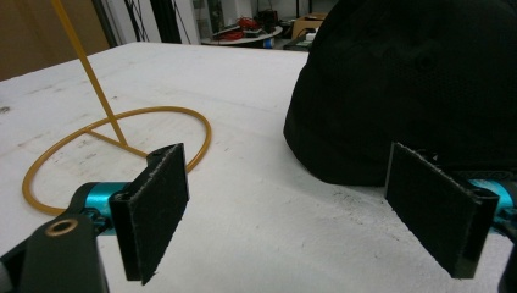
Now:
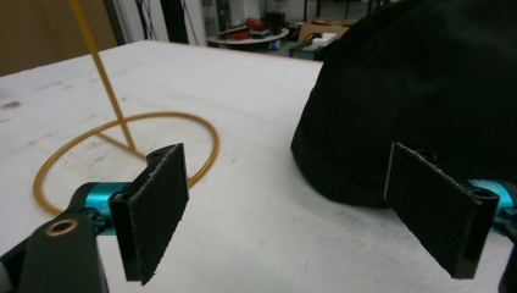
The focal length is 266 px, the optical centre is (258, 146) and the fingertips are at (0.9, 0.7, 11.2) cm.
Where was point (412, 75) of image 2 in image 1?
[402, 40]
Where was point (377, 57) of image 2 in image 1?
[365, 27]
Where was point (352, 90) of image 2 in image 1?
[341, 63]
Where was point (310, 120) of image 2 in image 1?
[300, 100]
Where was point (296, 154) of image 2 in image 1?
[289, 138]
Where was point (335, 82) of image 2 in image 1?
[324, 57]
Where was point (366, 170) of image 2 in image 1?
[360, 145]
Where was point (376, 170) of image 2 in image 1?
[370, 144]
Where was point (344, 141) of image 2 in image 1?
[336, 116]
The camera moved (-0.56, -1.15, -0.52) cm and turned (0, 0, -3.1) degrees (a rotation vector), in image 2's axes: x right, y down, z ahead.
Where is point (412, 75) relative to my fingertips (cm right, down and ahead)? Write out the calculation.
Match in image 1: (402, 40)
Lens distortion: small
With the camera's turn undone = (402, 40) rotated by (0, 0, 3.1) degrees = (408, 48)
Disparity in y = 48 − 75 = -27 px
Pixels from centre = 48 − 146 = -98 px
Depth = (focal length × move down − pixels from centre × move ahead) / disparity = (266 × (-1.15) − (-98) × (-0.52)) / (-27) = (-305.9 − 50.96) / (-27) = -356.86 / (-27) = 13.2 cm
Right of the camera = (x − centre x) × depth / focal length = (412 − 258) × 13.2 / 266 = 7.6 cm
Down from the camera = (y − centre y) × depth / focal length = (75 − 146) × 13.2 / 266 = -3.5 cm
From the fingertips = (right, down, depth) − fingertips = (7.6, -3.5, 13.2) − (0.9, 0.7, 11.2) = (6.7, -4.2, 2.0) cm
Between the fingers? no
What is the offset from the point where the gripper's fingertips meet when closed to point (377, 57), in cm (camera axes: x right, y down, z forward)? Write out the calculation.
Match in image 1: (365, 27)
Lens distortion: small
With the camera's turn undone = (365, 27) rotated by (0, 0, 3.1) degrees = (371, 33)
Disparity in y = 33 − 57 = -24 px
Pixels from centre = 33 − 146 = -113 px
Depth = (focal length × move down − pixels from centre × move ahead) / disparity = (266 × (-1.15) − (-113) × (-0.52)) / (-24) = (-305.9 − 58.76) / (-24) = -364.66 / (-24) = 15.2 cm
Right of the camera = (x − centre x) × depth / focal length = (377 − 258) × 15.2 / 266 = 6.8 cm
Down from the camera = (y − centre y) × depth / focal length = (57 − 146) × 15.2 / 266 = -5.1 cm
From the fingertips = (right, down, depth) − fingertips = (6.8, -5.1, 15.2) − (0.9, 0.7, 11.2) = (5.9, -5.8, 4.0) cm
Between the fingers? no
